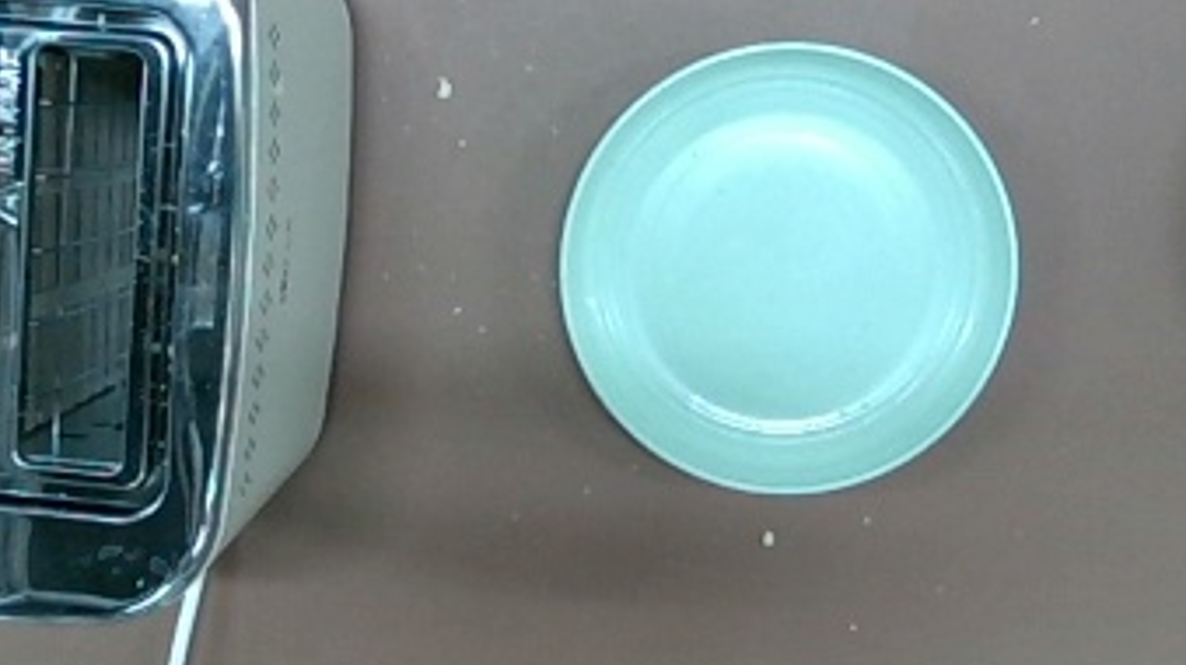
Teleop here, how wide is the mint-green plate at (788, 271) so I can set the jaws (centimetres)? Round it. Approx. 20 cm.
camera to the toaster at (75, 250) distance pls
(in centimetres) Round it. Approx. 46 cm.
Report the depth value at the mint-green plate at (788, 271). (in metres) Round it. Approx. 0.61 m.
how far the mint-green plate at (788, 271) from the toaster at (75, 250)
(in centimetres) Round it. Approx. 30 cm.
